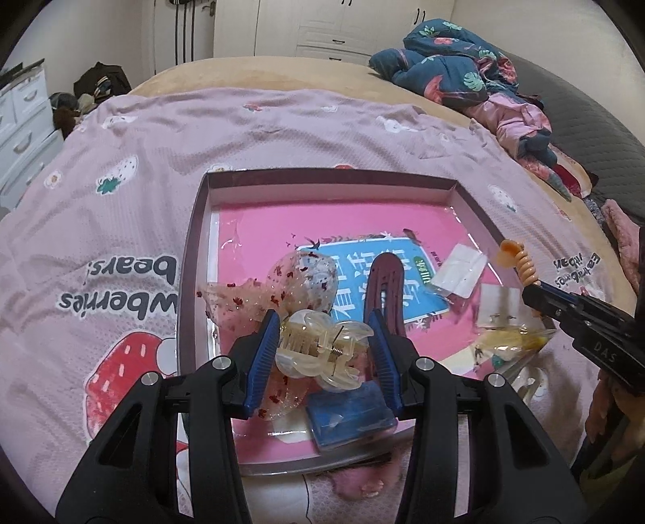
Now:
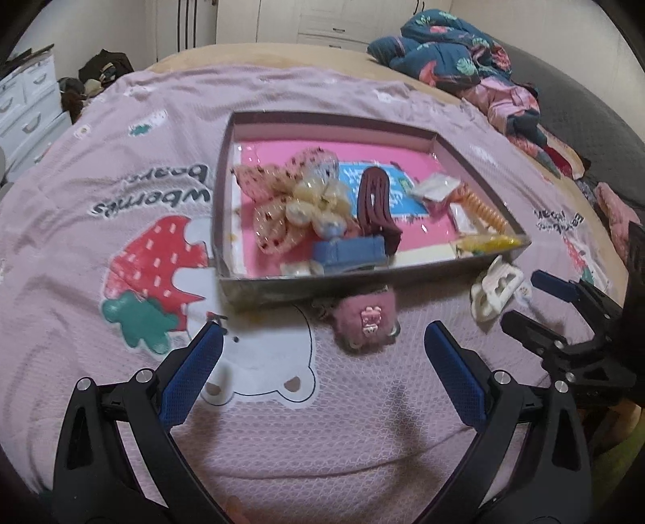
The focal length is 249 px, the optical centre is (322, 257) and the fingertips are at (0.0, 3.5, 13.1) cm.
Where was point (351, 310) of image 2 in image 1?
[350, 483]
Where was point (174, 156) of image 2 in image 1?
[139, 236]
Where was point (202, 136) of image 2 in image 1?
[174, 201]
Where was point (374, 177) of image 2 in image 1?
[386, 271]
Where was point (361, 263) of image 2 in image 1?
[366, 429]
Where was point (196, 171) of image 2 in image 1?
[162, 267]
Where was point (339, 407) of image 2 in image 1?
out of view
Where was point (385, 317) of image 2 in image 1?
[387, 486]
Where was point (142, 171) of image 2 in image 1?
[104, 257]
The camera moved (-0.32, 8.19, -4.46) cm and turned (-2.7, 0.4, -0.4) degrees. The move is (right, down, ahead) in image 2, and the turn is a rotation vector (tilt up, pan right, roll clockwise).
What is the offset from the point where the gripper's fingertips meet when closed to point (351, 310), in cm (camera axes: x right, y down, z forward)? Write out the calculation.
In image 1: (350, 483)
Lens distortion: too large to triangulate
Depth by eye ≈ 13.6 cm
Right of the camera = (x - centre x) * depth / focal length = (351 - 322) * 13.6 / 249 = 1.6 cm
Down from the camera = (y - centre y) * depth / focal length = (310 - 257) * 13.6 / 249 = 2.9 cm
From the fingertips = (right, down, depth) - fingertips = (1.6, 2.9, 13.6) - (0.0, 3.5, 13.1) = (1.6, -0.6, 0.5) cm
Would closing now pinch that exact spot? maybe
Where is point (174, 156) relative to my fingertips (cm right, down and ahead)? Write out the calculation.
In image 1: (139, 236)
Lens distortion: too large to triangulate
Depth by eye ≈ 21.8 cm
Right of the camera ≈ -15.9 cm
Down from the camera ≈ -10.8 cm
From the fingertips = (right, down, depth) - fingertips = (-15.9, -10.8, 21.8) - (0.0, 3.5, 13.1) = (-15.9, -14.3, 8.7) cm
Would closing now pinch that exact spot? no
